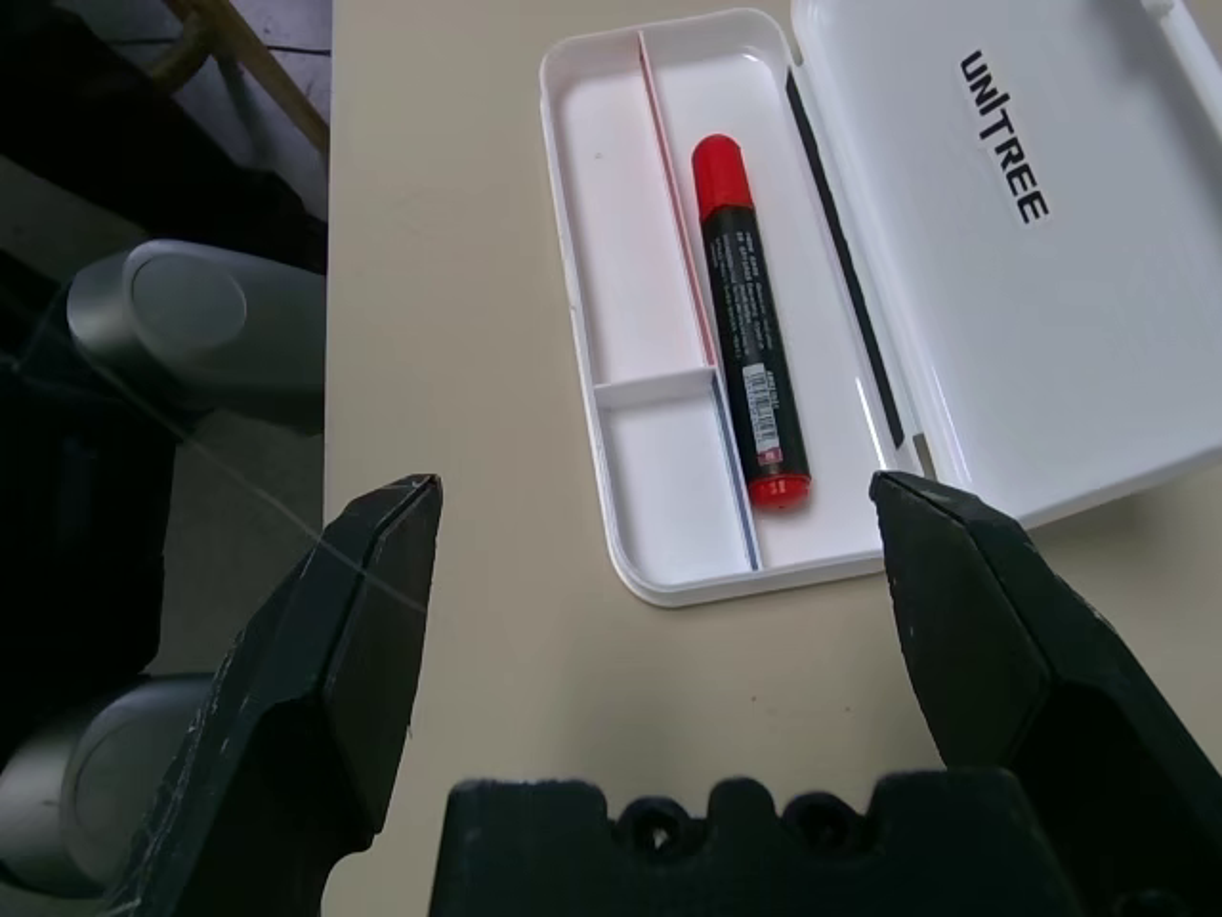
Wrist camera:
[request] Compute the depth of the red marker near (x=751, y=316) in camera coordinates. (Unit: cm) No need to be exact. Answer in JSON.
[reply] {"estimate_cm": 22}
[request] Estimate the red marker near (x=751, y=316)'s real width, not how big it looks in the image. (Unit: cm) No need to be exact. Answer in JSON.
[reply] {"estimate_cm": 2}
